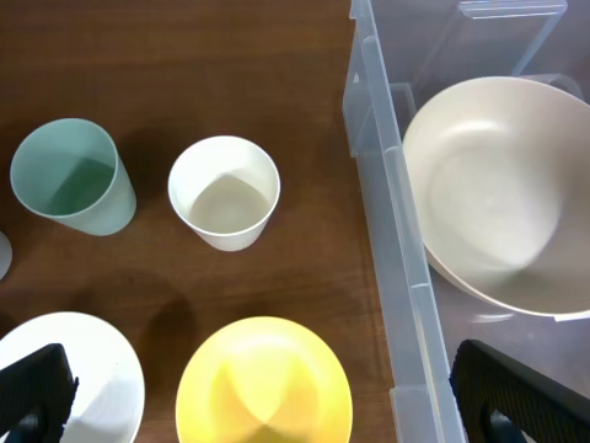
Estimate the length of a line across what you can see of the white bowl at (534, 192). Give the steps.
Actual size ~ 19.6 cm
Opposite edges: (509, 78), (560, 313)
Apparent size = sqrt((560 - 509)**2 + (313 - 78)**2) = 240 px
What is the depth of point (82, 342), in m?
0.299
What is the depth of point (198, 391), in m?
0.291
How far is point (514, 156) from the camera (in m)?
0.372
